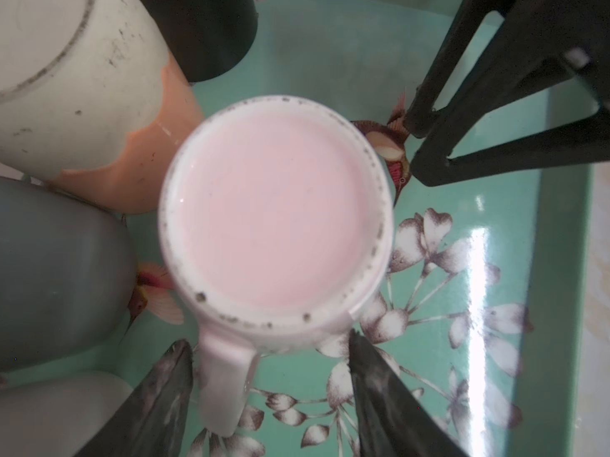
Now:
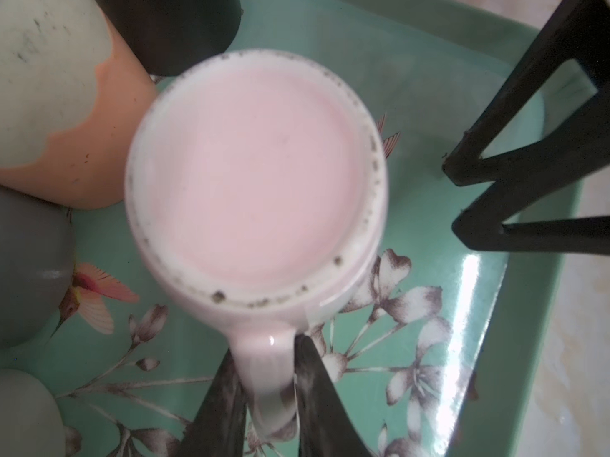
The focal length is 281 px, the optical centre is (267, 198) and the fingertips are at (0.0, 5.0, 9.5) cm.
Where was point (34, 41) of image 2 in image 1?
[120, 48]
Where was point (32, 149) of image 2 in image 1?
[115, 149]
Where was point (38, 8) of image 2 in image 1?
[120, 20]
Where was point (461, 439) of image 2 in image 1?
[524, 369]
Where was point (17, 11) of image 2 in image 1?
[106, 22]
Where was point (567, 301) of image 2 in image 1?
[598, 233]
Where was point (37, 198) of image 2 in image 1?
[98, 205]
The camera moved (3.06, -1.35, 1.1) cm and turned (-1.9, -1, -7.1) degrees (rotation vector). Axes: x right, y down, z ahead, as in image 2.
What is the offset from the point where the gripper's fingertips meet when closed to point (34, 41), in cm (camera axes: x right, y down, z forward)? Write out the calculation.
Match in image 1: (120, 48)
Lens distortion: small
With the camera's turn undone = (120, 48) rotated by (1.9, 1, 7.1) degrees = (144, 20)
Shift in x = 144 - 34 = 110 px
Pixels from centre = 144 - 267 = -123 px
Depth = (focal length · move right - pixels from centre · move ahead) / shift = (281 · 3.06 - (-123) · 1.1) / 110 = (859.86 - (-135.3)) / 110 = 995.16 / 110 = 9.0 cm
Right of the camera ≈ -7.5 cm
Down from the camera ≈ -4.7 cm
From the fingertips = (right, down, depth) - fingertips = (-7.5, -4.7, 9.0) - (0.0, 5.0, 9.5) = (-7.5, -9.7, -0.5) cm
Between the fingers? no
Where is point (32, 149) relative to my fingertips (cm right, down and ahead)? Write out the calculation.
Match in image 1: (115, 149)
Lens distortion: small
With the camera's turn undone = (115, 149) rotated by (1.9, 1, 7.1) degrees = (128, 122)
Shift in x = 128 - 32 = 96 px
Pixels from centre = 128 - 267 = -139 px
Depth = (focal length · move right - pixels from centre · move ahead) / shift = (281 · 3.06 - (-139) · 1.1) / 96 = (859.86 - (-152.9)) / 96 = 1012.76 / 96 = 10.5 cm
Right of the camera = (x - centre x) · depth / focal length = (32 - 267) · 10.5 / 281 = -8.8 cm
Down from the camera = (y - centre y) · depth / focal length = (149 - 198) · 10.5 / 281 = -1.8 cm
From the fingertips = (right, down, depth) - fingertips = (-8.8, -1.8, 10.5) - (0.0, 5.0, 9.5) = (-8.8, -6.8, 1.0) cm
Between the fingers? no
